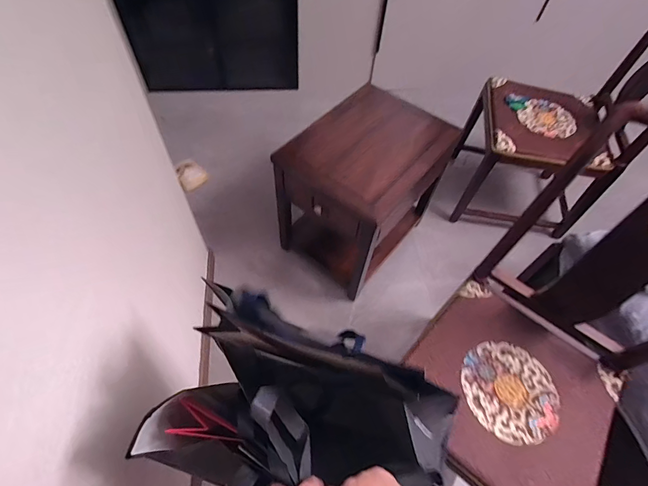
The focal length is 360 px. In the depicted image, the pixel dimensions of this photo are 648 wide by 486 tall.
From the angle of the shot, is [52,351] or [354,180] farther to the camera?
[354,180]

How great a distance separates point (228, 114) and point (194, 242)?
39.05 inches

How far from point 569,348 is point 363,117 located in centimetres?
94.0

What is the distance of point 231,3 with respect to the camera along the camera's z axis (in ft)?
5.970

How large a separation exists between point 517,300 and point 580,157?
49.6cm

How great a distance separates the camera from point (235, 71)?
6.765ft

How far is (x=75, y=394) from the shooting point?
1.764ft

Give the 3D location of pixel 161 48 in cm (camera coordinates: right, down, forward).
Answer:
(-87.9, -104.9, 195.6)

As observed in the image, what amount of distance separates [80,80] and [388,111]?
970mm

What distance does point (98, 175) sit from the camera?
691 mm

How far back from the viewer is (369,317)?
1.721 metres

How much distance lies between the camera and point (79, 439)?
0.542 meters

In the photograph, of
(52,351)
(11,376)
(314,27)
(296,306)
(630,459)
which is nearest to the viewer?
(11,376)

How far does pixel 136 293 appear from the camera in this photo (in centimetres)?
78.9

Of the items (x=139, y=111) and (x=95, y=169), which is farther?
(x=139, y=111)

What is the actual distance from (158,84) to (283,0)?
0.853 m

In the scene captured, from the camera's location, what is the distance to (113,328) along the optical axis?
68.0cm

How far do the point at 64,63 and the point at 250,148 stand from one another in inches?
51.91

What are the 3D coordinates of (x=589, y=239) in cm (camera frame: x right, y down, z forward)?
(81.4, -1.2, 111.2)

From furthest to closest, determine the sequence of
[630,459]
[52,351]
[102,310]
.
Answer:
[630,459] > [102,310] > [52,351]

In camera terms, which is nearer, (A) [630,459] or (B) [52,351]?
(B) [52,351]

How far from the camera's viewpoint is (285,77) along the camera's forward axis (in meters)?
2.058

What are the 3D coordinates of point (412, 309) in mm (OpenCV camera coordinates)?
(398, 301, 1635)
